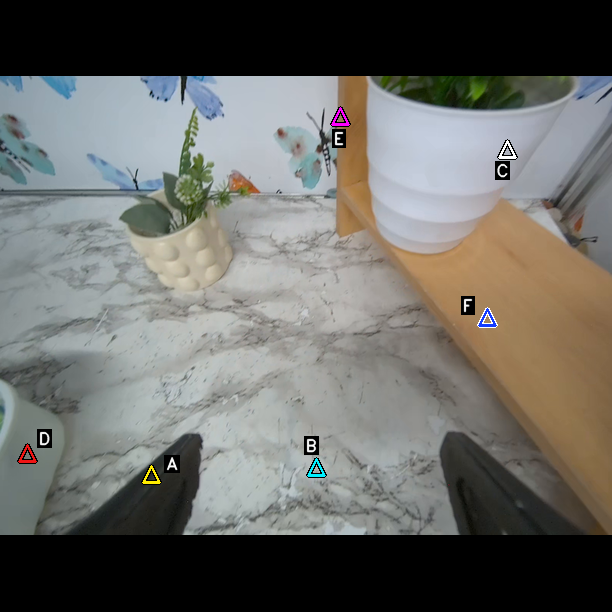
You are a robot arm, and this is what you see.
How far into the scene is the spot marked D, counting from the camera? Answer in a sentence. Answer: The distance between the lens and the spot marked D is 19.5 cm.
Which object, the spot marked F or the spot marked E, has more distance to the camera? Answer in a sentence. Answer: Of the spot marked F and the spot marked E, the one sitting further away is the spot marked E.
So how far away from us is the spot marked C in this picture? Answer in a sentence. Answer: In camera coordinates, the spot marked C has a depth of 14.7 cm.
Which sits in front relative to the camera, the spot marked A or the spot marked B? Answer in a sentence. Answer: Comparing the spot marked A with the spot marked B, the nearer to the camera is the spot marked A.
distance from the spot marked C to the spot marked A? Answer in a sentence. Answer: Between the spot marked C and the spot marked A, the distance is 22.2 cm.
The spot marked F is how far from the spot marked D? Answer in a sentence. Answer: The spot marked D and the spot marked F sit about 35.6 cm from each other.
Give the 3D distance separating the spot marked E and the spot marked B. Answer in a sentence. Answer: Measured point to point, the spot marked E and the spot marked B are 30.5 cm apart.
